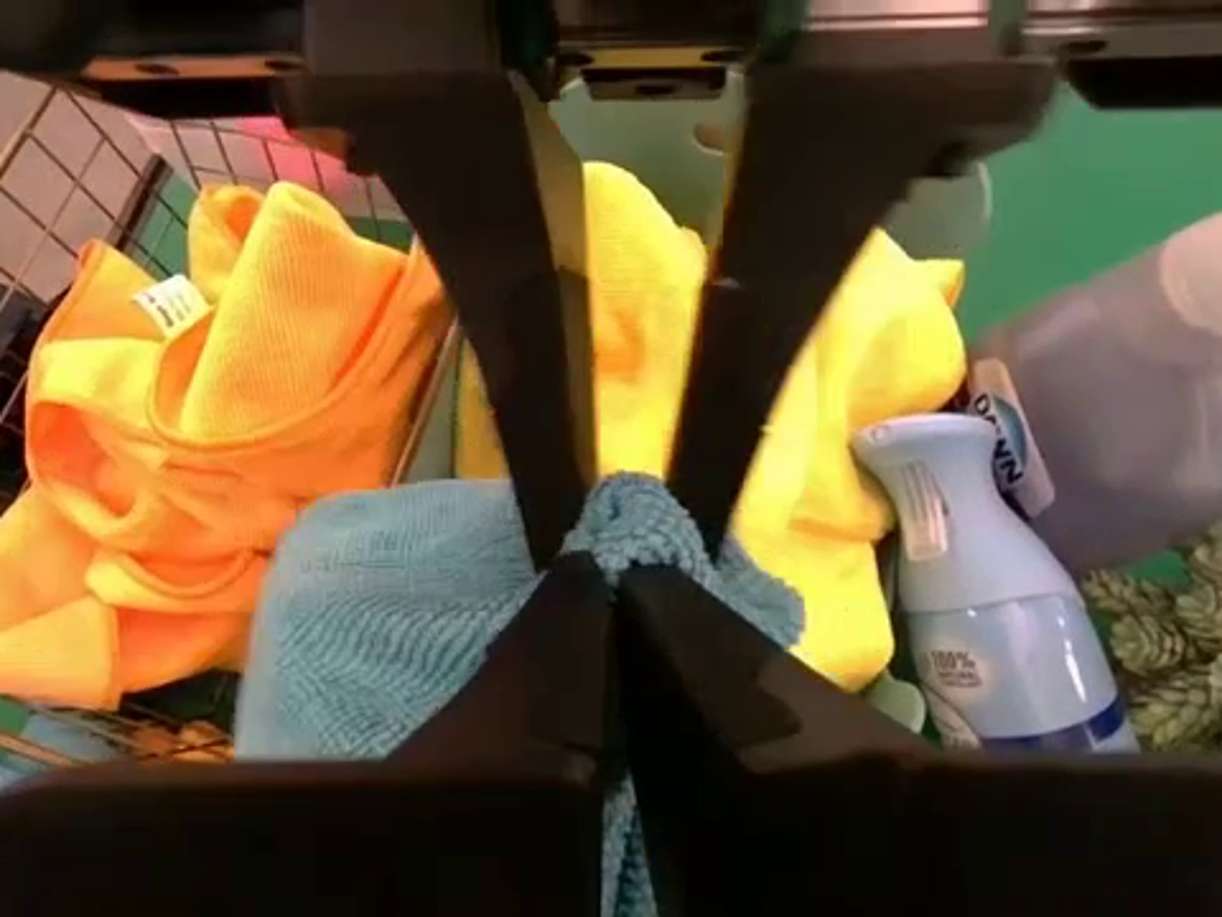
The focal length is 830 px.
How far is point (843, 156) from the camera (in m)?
0.096
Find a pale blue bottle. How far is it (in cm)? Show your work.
Pixel: (1019, 686)
Opposite edges: (908, 623), (1061, 567)
Span in pixels = sqrt((1061 - 908)^2 + (623 - 567)^2) = 163 px
True span ≈ 5.3 cm
Depth = focal length * true span / span in pixels = 830 * 5.3 / 163 = 27.0 cm
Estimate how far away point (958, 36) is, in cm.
9.1
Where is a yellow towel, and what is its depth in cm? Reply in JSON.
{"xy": [879, 370], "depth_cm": 30.0}
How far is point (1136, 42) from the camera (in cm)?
9.3
